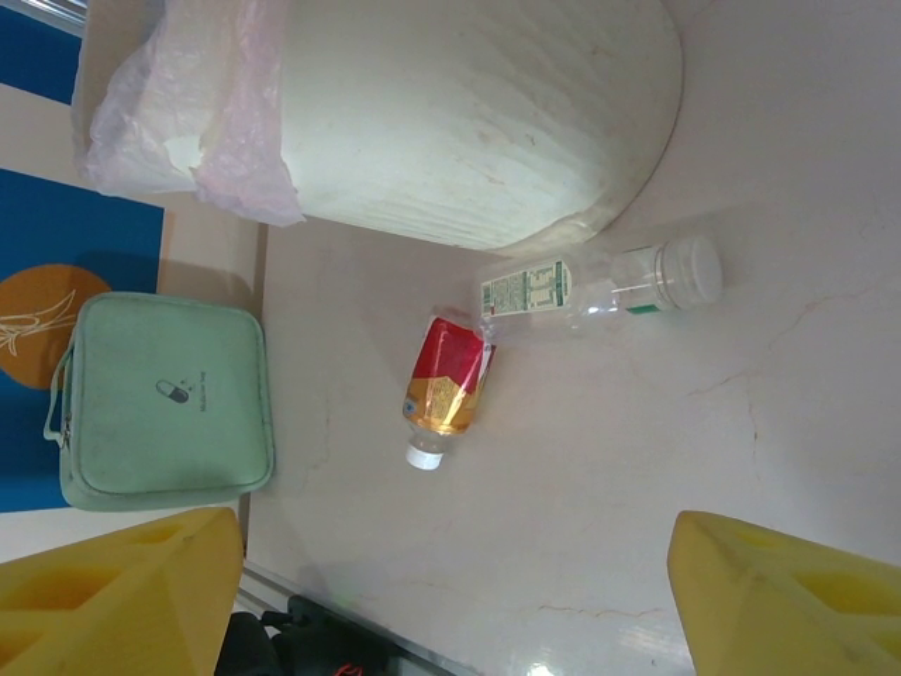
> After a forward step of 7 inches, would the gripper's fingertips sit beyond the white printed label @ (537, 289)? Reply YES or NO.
NO
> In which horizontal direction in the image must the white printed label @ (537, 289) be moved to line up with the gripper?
left
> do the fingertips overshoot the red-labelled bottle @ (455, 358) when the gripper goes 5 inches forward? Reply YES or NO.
NO
